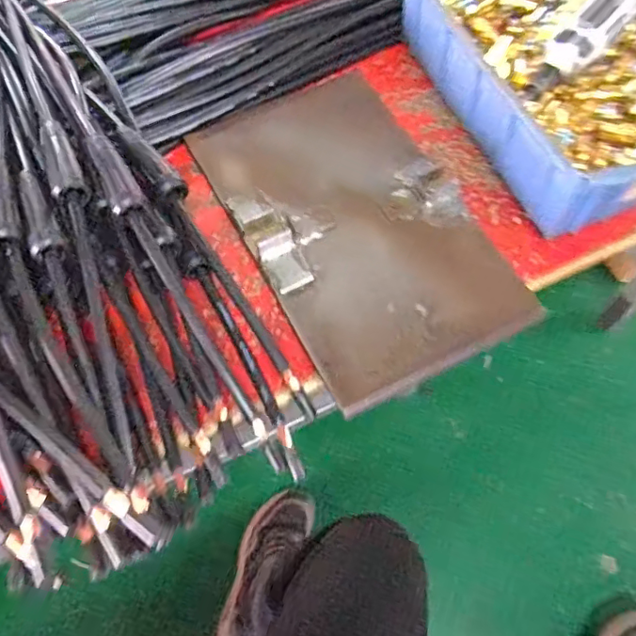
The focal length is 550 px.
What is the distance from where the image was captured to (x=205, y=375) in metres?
0.401

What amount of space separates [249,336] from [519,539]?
85.7 centimetres

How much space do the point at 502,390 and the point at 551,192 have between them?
82.6cm

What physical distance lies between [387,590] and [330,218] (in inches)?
15.33

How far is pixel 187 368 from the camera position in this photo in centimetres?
40.2

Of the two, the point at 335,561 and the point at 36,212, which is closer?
the point at 36,212

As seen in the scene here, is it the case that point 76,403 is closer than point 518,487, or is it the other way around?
point 76,403

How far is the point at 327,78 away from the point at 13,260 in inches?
12.86

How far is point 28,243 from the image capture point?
0.387m

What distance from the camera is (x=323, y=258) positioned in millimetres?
437

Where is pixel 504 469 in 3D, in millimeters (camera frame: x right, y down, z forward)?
(373, 303, 1106)

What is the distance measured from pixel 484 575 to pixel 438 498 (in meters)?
0.157

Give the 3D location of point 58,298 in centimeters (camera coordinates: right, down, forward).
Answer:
(-18.1, -1.3, 38.6)

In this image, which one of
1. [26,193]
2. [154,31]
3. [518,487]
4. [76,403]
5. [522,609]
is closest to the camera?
[76,403]

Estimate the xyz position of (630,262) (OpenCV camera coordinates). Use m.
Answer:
(0.611, -0.108, 1.083)

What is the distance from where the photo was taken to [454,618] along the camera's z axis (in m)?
1.014

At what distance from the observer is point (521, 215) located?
47.0cm

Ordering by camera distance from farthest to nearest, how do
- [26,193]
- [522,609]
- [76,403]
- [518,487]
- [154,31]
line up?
[518,487]
[522,609]
[154,31]
[26,193]
[76,403]

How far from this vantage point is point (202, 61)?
0.533 meters

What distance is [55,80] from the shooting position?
480 mm

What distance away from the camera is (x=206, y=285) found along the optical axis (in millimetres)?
431

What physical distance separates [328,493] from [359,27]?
87.7cm

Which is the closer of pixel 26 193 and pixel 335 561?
pixel 26 193
